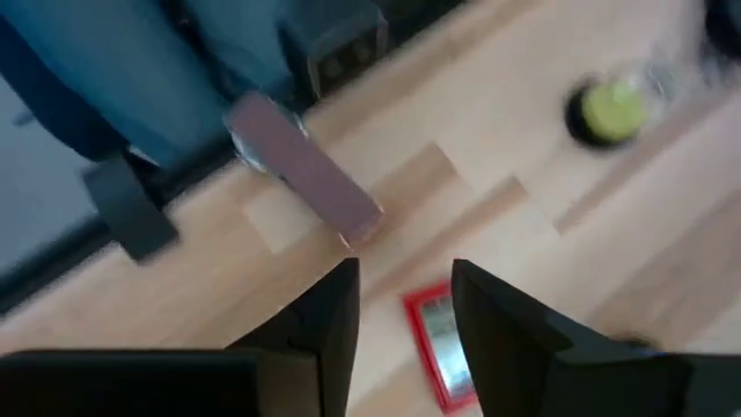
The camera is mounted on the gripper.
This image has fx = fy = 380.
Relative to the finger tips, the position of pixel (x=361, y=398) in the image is lower.
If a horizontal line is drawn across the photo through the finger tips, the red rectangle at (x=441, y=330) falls below it.
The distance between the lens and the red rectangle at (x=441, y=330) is 18.9 centimetres.
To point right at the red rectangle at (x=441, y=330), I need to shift 2.5 centimetres right and 6.6 centimetres down.
